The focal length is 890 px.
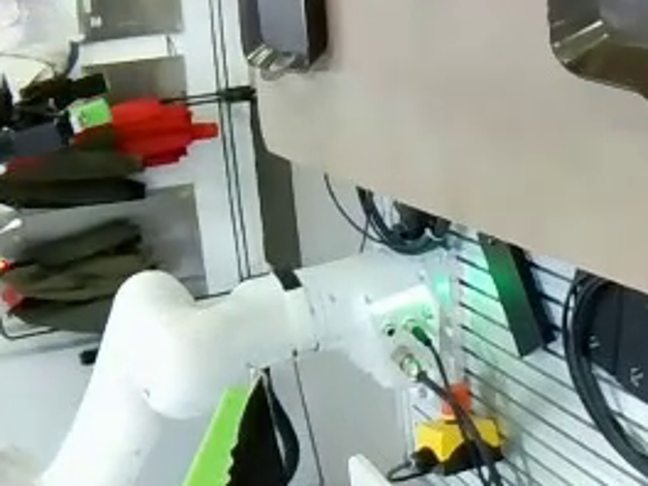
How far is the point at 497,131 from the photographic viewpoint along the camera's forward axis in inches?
25.43

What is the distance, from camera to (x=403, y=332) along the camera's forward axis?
1121 millimetres

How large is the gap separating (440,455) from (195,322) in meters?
0.329

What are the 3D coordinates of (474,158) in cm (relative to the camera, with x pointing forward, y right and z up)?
(68.8, 11.7, 6.6)

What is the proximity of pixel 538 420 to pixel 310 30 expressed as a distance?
0.495 meters

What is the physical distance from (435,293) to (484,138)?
1.524ft

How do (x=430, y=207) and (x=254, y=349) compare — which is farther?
(x=254, y=349)

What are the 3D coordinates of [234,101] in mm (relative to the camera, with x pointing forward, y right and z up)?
(4641, -481, 729)

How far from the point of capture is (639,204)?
50.1 cm

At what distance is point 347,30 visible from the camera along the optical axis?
90.2 cm

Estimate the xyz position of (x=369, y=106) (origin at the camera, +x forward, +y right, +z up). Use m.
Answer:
(0.879, 0.044, 0.135)

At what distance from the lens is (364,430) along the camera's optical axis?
13.582 feet

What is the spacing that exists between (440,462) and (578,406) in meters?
0.228

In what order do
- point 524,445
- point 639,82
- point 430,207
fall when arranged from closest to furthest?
point 639,82
point 430,207
point 524,445

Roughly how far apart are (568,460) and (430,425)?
20.2 cm

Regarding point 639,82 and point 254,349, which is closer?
point 639,82

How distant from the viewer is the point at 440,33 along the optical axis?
70.3cm

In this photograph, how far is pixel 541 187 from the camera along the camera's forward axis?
0.601 metres

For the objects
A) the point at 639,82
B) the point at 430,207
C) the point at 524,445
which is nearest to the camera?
the point at 639,82

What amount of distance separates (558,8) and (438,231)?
2.040 ft

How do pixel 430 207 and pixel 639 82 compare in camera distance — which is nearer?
pixel 639 82

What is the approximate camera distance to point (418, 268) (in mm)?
1126

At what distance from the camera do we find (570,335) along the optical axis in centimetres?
82.3
